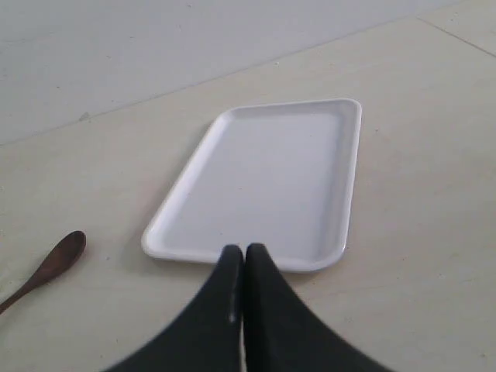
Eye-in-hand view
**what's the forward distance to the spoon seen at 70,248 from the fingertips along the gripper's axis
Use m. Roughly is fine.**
0.24 meters or so.

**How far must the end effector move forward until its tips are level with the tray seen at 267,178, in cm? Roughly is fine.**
Around 28 centimeters to go.

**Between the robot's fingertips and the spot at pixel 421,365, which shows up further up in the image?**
In the image, the robot's fingertips appear further up.

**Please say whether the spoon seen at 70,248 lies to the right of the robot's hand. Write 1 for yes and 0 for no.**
0

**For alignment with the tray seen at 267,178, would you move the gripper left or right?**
The answer is right.

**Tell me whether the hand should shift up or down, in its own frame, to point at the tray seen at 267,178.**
Shift down.

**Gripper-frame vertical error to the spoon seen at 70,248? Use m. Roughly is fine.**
You'd move 0.14 meters down.

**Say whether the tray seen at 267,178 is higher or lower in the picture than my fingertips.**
In the picture, the tray seen at 267,178 appears higher than the fingertips.

